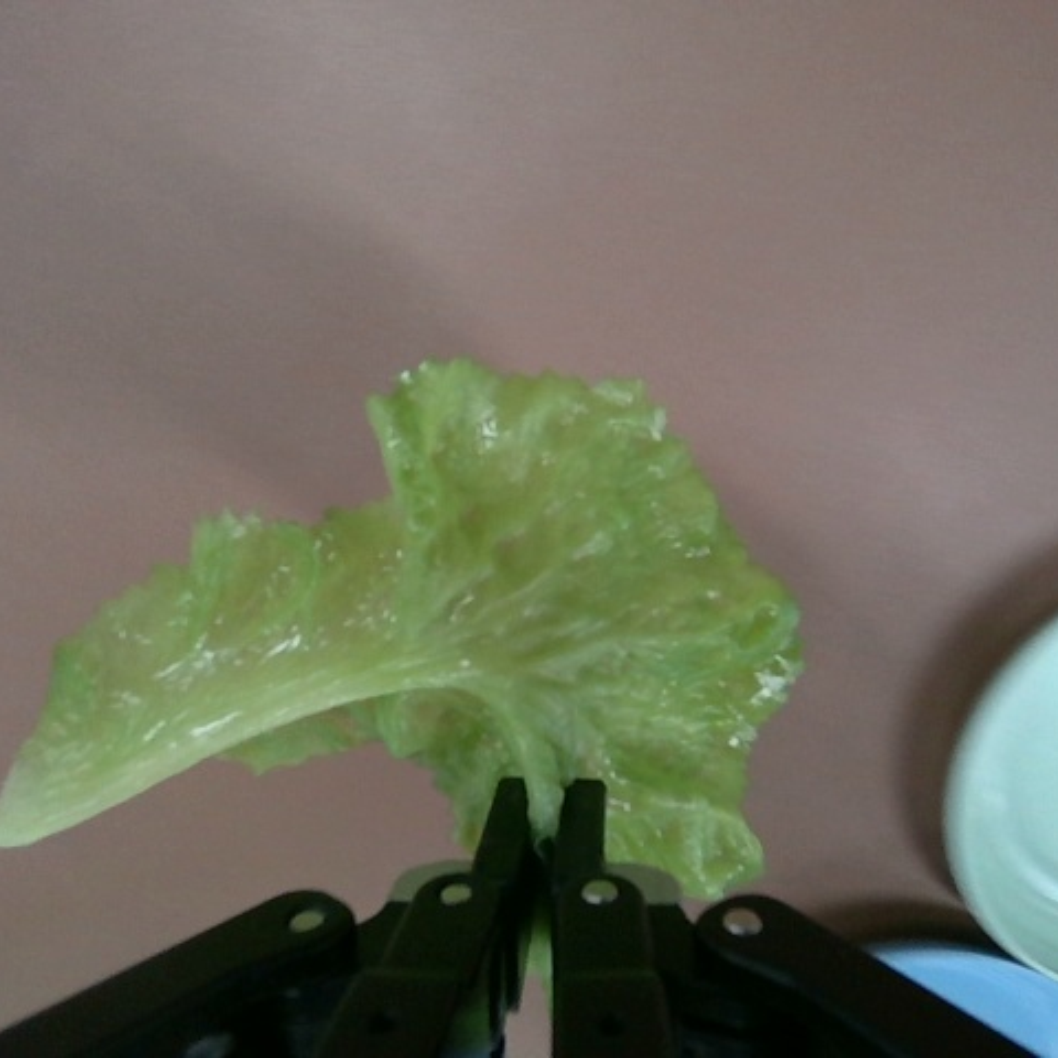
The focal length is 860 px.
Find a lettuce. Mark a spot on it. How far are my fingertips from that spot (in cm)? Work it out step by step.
Where the fingertips would meet: pixel (548, 861), depth: about 16.4 cm
Lettuce: pixel (547, 616), depth: about 15.3 cm
Forward = object depth - fingertip depth = 15.3 - 16.4 = -1.1 cm
Right of the fingertips: about 0.1 cm
Down from the fingertips: about -4.8 cm
Straight-line distance = sqrt(forward^2 + right^2 + down^2) = sqrt((-1.1)^2 + 0.1^2 + (-4.8)^2) = 4.9 cm
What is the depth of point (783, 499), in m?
0.327
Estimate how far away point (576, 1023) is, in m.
0.086
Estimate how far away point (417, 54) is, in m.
0.286
